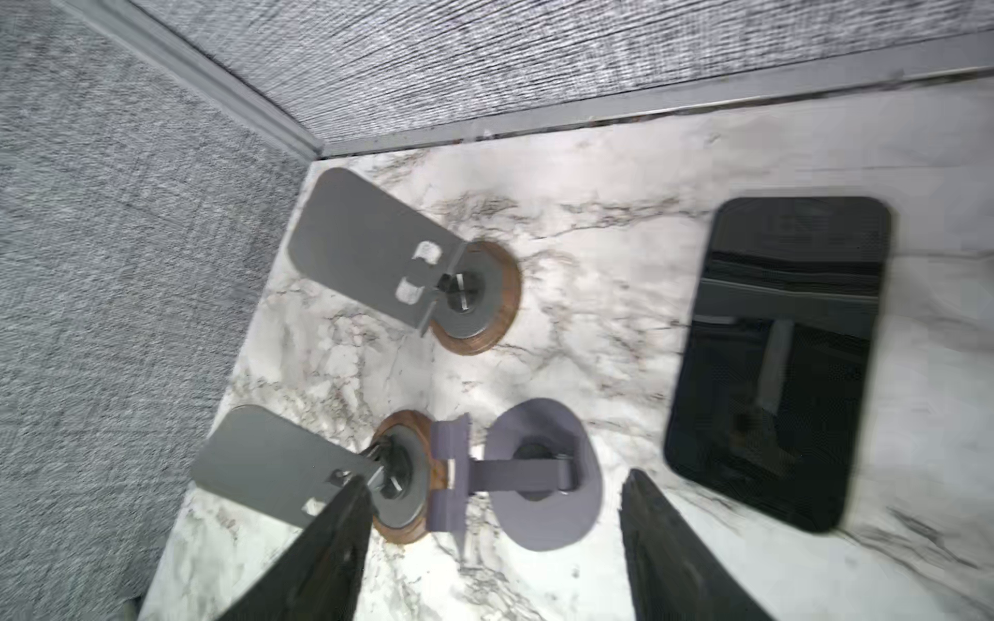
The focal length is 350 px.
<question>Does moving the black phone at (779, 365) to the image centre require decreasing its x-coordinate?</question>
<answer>Yes.</answer>
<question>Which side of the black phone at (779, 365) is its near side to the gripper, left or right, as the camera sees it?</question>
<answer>Left.</answer>
